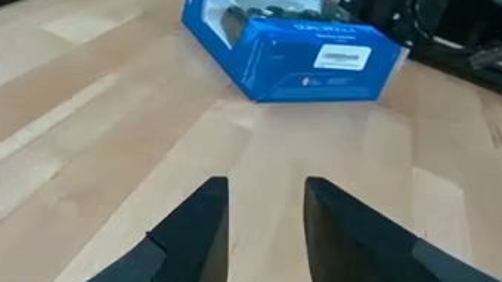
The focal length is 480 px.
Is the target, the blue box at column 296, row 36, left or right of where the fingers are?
With the gripper as reference, the blue box at column 296, row 36 sits to the right.

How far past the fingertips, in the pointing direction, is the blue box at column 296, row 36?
The forward distance from the fingertips along the gripper's pointing direction to the blue box at column 296, row 36 is 13.8 in.

